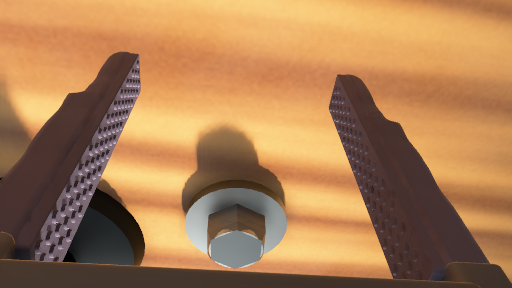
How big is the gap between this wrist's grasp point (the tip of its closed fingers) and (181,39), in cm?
5.1

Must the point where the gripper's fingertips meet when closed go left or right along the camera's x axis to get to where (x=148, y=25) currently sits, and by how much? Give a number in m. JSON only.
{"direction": "left", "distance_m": 0.045}

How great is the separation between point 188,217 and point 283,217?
6.2cm

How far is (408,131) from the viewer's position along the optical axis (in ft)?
0.77

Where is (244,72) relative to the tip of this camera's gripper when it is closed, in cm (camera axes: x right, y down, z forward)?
(0.1, -1.2, 4.2)

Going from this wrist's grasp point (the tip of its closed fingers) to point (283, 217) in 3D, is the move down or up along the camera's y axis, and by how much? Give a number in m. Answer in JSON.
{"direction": "down", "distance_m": 0.074}

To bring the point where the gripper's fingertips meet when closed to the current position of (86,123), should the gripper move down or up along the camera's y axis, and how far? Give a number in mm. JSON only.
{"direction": "down", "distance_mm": 20}

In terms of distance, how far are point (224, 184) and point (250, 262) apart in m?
0.05

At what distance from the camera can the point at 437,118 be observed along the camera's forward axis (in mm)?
229

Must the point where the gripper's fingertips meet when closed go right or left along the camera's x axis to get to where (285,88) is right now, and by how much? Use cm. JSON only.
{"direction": "right", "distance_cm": 2.3}

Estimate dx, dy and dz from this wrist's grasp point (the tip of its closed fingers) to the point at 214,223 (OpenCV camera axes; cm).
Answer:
(-1.9, 7.6, 7.9)

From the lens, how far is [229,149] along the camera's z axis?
0.774ft

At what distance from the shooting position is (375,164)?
0.384ft

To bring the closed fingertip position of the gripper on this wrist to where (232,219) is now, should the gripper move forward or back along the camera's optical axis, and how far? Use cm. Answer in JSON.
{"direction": "forward", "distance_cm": 7.4}

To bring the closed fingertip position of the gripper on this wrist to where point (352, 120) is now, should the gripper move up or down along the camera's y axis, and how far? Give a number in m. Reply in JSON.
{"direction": "down", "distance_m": 0.018}

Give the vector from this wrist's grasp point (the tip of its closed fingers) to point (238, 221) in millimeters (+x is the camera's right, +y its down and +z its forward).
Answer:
(-3, 73, 72)

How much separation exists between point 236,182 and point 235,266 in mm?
55

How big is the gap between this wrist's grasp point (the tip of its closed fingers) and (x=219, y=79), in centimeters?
4.6

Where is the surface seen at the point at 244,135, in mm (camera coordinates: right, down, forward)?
(-7, -5, 231)

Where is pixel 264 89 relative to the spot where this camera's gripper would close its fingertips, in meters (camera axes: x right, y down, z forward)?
(0.012, -0.004, 0.048)
